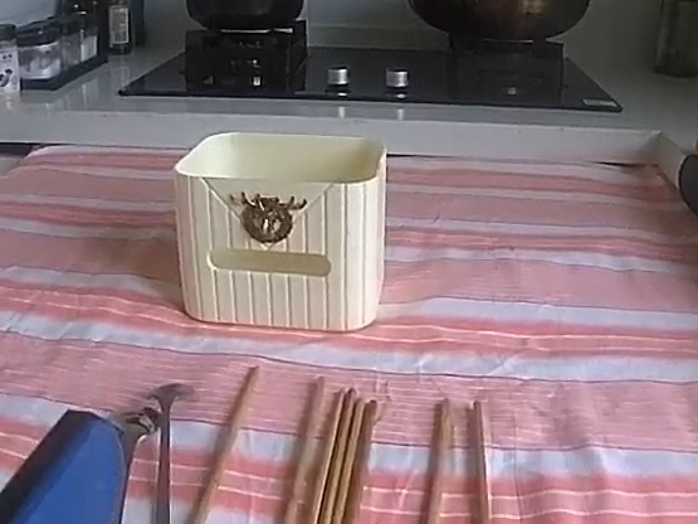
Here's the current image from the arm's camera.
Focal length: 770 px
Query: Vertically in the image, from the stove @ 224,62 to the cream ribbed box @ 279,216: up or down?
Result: Down
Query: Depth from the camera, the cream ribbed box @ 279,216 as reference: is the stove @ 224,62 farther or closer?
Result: Farther
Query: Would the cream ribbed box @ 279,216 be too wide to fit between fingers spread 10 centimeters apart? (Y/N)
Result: Y
